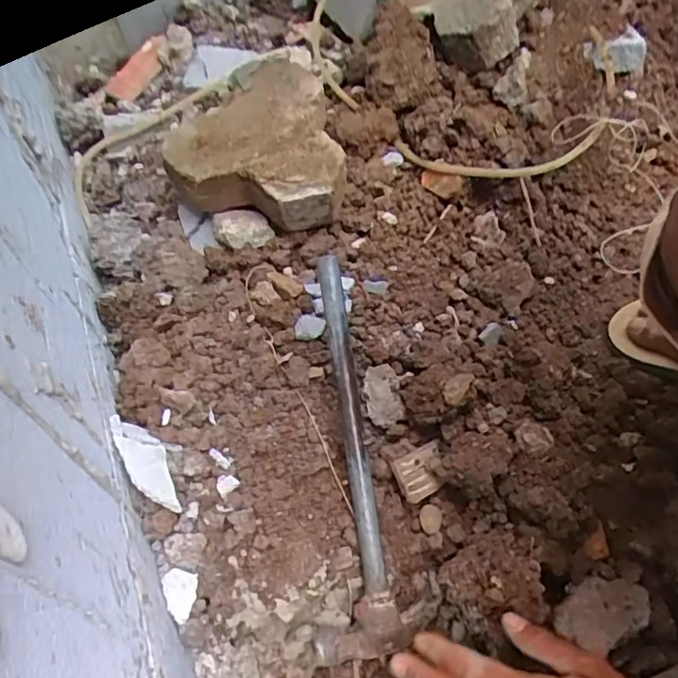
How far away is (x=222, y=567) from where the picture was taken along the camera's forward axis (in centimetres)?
45.9

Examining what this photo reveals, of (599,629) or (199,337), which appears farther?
(199,337)

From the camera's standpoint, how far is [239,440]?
496 millimetres

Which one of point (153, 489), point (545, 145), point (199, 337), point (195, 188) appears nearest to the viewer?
point (153, 489)

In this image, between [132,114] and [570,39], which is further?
[132,114]

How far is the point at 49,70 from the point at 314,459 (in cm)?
89.3

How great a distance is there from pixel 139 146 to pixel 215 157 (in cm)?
28.9

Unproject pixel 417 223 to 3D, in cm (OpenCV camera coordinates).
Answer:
(8.9, -13.2, 66.4)

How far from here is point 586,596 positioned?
473 millimetres

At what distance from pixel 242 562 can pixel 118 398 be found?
7.26 inches

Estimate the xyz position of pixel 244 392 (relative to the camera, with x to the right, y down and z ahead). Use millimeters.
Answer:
(-86, 49, 532)

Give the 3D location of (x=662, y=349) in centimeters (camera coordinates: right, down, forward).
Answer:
(34.1, 1.1, 61.4)

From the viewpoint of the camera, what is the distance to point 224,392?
1.720 feet

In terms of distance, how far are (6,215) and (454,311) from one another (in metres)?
0.411

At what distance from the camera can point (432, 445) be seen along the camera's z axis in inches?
21.34

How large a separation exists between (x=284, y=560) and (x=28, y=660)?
10.50 inches

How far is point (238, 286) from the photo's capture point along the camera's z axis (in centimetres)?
61.0

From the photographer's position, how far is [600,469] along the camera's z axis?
1.658ft

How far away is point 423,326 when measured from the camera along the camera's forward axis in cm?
59.3

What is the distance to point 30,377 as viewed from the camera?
0.337 meters

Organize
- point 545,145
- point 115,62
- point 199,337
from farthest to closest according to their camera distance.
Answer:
point 115,62, point 545,145, point 199,337

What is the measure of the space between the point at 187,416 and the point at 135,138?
1.712 ft

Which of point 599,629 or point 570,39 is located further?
point 570,39
